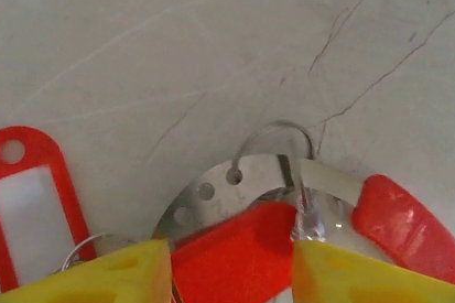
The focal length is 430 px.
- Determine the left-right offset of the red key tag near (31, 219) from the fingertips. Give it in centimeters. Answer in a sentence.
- The TCP must translate sideways to align with the red key tag near (31, 219), by 5 centimeters left.
